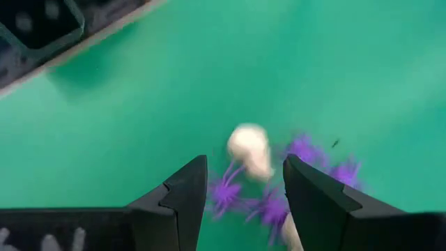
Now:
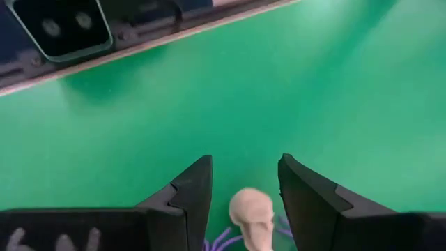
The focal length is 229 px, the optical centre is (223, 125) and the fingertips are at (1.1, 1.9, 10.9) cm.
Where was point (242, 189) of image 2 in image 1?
[238, 127]
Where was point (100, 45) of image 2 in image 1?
[73, 32]
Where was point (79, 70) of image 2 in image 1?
[60, 61]
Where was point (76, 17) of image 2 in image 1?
[44, 8]
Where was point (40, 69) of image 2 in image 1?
[24, 67]
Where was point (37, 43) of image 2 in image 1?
[16, 40]
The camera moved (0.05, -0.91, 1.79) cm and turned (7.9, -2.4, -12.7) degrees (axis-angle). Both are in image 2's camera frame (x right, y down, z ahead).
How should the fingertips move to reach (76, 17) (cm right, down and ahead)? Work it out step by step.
Match in image 1: (44, 8)
Lens distortion: small
Corrected for the turn = (44, 8) rotated by (-7.9, 2.4, 12.7) degrees = (94, 17)
Disparity in x = 94 - 76 = 18 px
Pixels from centre = 94 - 223 = -129 px
Depth = (focal length * move right - pixels from centre * move ahead) / disparity = (229 * 0.05 - (-129) * 1.79) / 18 = (11.45 - (-230.91)) / 18 = 242.36 / 18 = 13.5 cm
Right of the camera = (x - centre x) * depth / focal length = (76 - 223) * 13.5 / 229 = -8.7 cm
Down from the camera = (y - centre y) * depth / focal length = (17 - 125) * 13.5 / 229 = -6.4 cm
From the fingertips = (right, down, depth) - fingertips = (-8.7, -6.4, 13.5) - (1.1, 1.9, 10.9) = (-9.8, -8.3, 2.6) cm
Would closing now pinch that exact spot? no
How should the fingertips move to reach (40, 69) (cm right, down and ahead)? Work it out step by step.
Match in image 1: (24, 67)
Lens distortion: small
Corrected for the turn = (24, 67) rotated by (-7.9, 2.4, 12.7) degrees = (60, 63)
Disparity in x = 60 - 40 = 20 px
Pixels from centre = 60 - 223 = -163 px
Depth = (focal length * move right - pixels from centre * move ahead) / disparity = (229 * 0.05 - (-163) * 1.79) / 20 = (11.45 - (-291.77)) / 20 = 303.22 / 20 = 15.2 cm
Right of the camera ≈ -12.4 cm
Down from the camera ≈ -3.8 cm
From the fingertips = (right, down, depth) - fingertips = (-12.4, -3.8, 15.2) - (1.1, 1.9, 10.9) = (-13.5, -5.7, 4.3) cm
Would closing now pinch that exact spot? no
